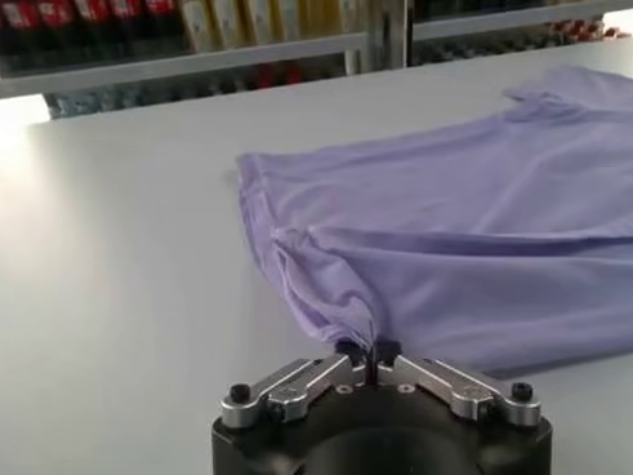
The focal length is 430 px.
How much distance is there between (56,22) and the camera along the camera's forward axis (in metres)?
0.95

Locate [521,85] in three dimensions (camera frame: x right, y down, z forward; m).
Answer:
(0.264, -0.195, 0.534)

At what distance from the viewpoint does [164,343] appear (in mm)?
267

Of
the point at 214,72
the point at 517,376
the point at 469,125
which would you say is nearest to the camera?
the point at 517,376

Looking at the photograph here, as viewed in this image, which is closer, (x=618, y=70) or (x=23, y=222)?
(x=23, y=222)

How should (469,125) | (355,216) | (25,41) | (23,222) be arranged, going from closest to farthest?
(355,216) < (23,222) < (469,125) < (25,41)

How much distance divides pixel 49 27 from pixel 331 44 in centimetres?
62.7

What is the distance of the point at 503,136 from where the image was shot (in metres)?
0.42

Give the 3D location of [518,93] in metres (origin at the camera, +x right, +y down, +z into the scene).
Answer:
(0.250, -0.177, 0.513)

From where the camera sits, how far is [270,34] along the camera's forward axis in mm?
1047

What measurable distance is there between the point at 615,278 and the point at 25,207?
0.49 meters

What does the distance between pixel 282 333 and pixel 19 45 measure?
3.473 feet

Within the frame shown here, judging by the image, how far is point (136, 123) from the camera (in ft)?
1.76

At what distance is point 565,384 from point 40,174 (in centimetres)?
50.3

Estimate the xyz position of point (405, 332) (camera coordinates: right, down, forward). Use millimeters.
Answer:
(54, 57, 252)

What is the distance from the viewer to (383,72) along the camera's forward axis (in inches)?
23.89

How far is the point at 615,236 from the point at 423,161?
0.570 ft

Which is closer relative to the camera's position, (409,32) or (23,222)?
(23,222)

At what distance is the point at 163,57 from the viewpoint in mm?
1017

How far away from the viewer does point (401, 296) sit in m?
0.26

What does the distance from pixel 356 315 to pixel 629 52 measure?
646 mm

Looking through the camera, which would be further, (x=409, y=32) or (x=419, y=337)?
(x=409, y=32)

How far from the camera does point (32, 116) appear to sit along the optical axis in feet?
4.48
